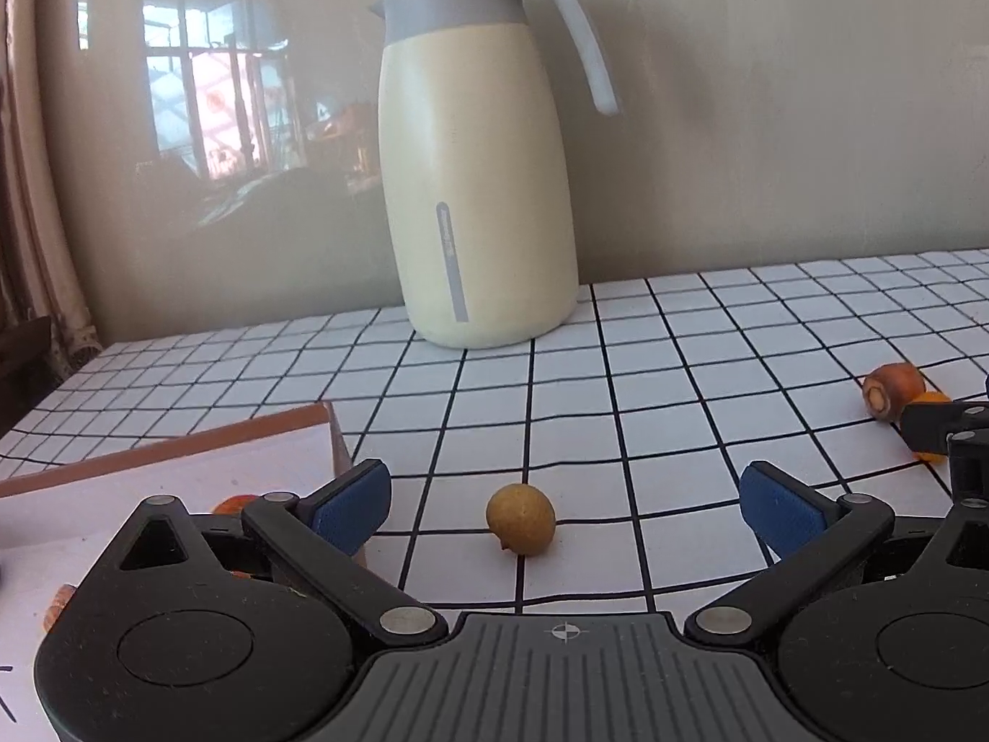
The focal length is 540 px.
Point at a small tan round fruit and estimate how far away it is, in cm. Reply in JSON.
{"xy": [520, 518], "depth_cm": 19.4}
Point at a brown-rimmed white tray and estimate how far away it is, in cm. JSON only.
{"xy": [205, 471], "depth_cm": 21.5}
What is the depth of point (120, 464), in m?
0.20
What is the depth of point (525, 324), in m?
0.37
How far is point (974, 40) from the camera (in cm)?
39.6
